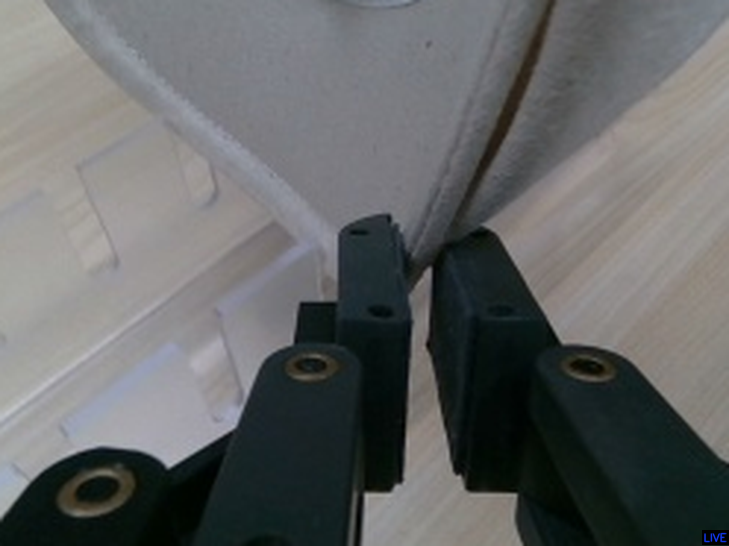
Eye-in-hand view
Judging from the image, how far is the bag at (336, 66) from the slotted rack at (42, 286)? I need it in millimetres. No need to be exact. A string stretched from the bag at (336, 66) to the slotted rack at (42, 286) would measure 106 mm.
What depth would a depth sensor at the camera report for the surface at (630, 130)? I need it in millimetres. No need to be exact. The distance from the camera to the surface at (630, 130) is 261 mm.
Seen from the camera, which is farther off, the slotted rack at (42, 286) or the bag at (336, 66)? When the slotted rack at (42, 286) and the bag at (336, 66) are compared by camera distance, the farther is the slotted rack.
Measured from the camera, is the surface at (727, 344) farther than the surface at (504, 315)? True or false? true
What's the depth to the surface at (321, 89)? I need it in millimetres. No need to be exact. From the viewpoint of this photo, the surface at (321, 89) is 155 mm away.
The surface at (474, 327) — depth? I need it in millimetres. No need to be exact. The surface at (474, 327) sits 83 mm from the camera.
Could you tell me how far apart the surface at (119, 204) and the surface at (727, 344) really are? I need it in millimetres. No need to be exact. The direct distance between the surface at (119, 204) and the surface at (727, 344) works out to 194 mm.
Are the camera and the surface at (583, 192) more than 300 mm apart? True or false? false
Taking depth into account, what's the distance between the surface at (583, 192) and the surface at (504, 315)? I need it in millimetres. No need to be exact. The surface at (504, 315) lies at a distance from the surface at (583, 192) of about 174 mm.
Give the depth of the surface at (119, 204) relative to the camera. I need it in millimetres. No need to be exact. The surface at (119, 204) is at a depth of 187 mm.
